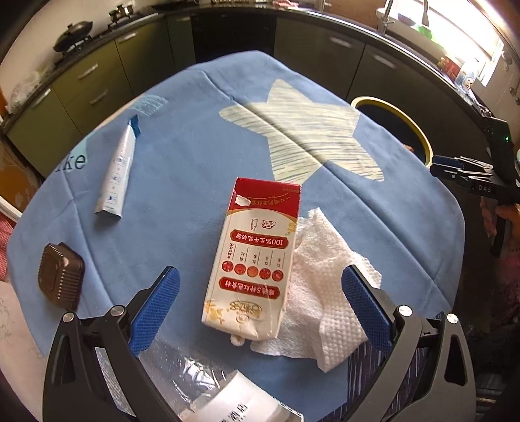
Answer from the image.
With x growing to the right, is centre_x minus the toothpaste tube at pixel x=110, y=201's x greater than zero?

yes

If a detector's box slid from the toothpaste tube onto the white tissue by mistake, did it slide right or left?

right

